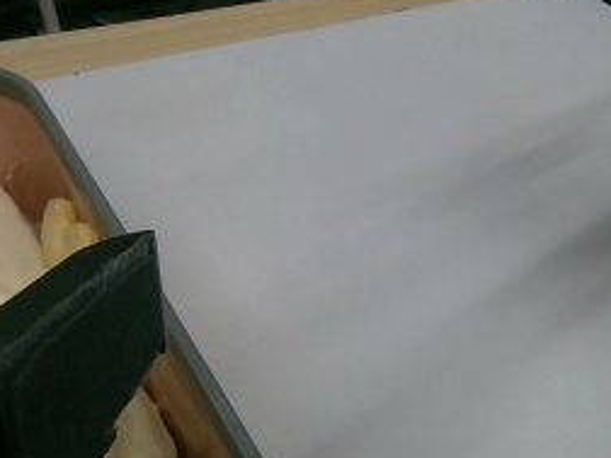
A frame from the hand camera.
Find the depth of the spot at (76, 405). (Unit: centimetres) 7 centimetres
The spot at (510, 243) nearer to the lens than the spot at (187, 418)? nope
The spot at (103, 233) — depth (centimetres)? 19 centimetres
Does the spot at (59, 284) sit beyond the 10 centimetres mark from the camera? nope
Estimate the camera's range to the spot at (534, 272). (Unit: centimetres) 30 centimetres
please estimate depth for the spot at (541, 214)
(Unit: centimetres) 34 centimetres
